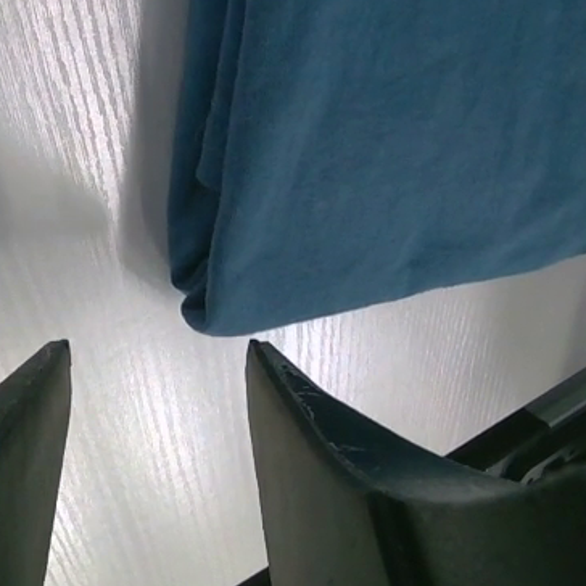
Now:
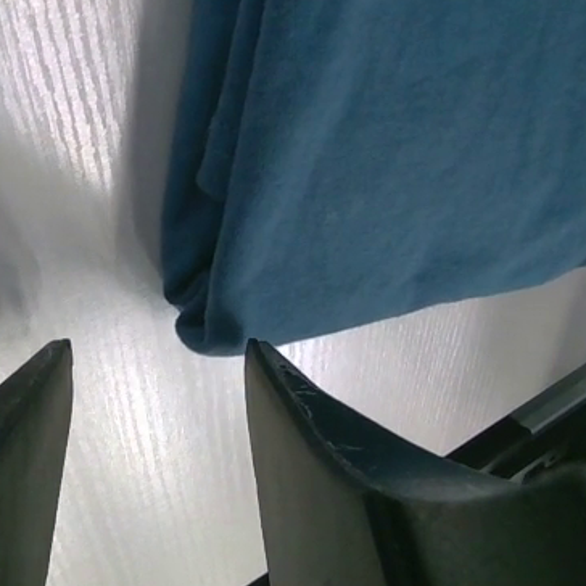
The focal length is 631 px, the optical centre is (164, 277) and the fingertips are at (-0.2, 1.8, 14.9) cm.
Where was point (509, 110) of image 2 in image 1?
[489, 102]
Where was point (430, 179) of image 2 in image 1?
[414, 169]
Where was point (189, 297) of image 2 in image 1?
[194, 283]
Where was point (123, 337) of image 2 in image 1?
[136, 315]
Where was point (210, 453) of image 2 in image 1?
[223, 432]
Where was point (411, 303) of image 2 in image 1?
[406, 287]
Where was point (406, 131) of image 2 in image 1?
[386, 125]
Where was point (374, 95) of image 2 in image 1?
[352, 93]
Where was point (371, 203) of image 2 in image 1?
[357, 192]
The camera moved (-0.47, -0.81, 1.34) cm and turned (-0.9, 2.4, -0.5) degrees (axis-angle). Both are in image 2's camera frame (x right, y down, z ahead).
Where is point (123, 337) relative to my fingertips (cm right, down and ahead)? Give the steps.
Match in image 1: (136, 315)
Lens distortion: small
Corrected for the turn = (136, 315) rotated by (0.9, -2.4, 0.5) degrees = (109, 305)
Shift in y = 305 − 337 = -32 px
Pixels from centre = 305 − 277 = 28 px
Depth = (focal length × move down − pixels from centre × move ahead) ÷ shift = (631 × (-0.81) − 28 × 1.34) ÷ (-32) = (-511.11 − 37.52) ÷ (-32) = -548.63 ÷ (-32) = 17.1 cm
Right of the camera = (x − centre x) × depth ÷ focal length = (123 − 164) × 17.1 ÷ 631 = -1.1 cm
Down from the camera = (y − centre y) × depth ÷ focal length = (337 − 277) × 17.1 ÷ 631 = 1.6 cm
From the fingertips = (right, down, depth) − fingertips = (-1.1, 1.6, 17.1) − (-0.2, 1.8, 14.9) = (-0.9, -0.2, 2.2) cm
If I closed now, would that point be between the fingertips? maybe
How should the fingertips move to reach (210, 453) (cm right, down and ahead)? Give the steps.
Match in image 1: (223, 432)
Lens distortion: small
Corrected for the turn = (223, 432) rotated by (0.9, -2.4, 0.5) degrees = (195, 421)
Shift in y = 421 − 453 = -32 px
Pixels from centre = 421 − 277 = 144 px
Depth = (focal length × move down − pixels from centre × move ahead) ÷ shift = (631 × (-0.81) − 144 × 1.34) ÷ (-32) = (-511.11 − 192.96) ÷ (-32) = -704.07 ÷ (-32) = 22.0 cm
Right of the camera = (x − centre x) × depth ÷ focal length = (210 − 164) × 22.0 ÷ 631 = 1.6 cm
Down from the camera = (y − centre y) × depth ÷ focal length = (453 − 277) × 22.0 ÷ 631 = 6.1 cm
From the fingertips = (right, down, depth) − fingertips = (1.6, 6.1, 22.0) − (-0.2, 1.8, 14.9) = (1.8, 4.3, 7.1) cm
If I closed now, would that point be between the fingertips? no
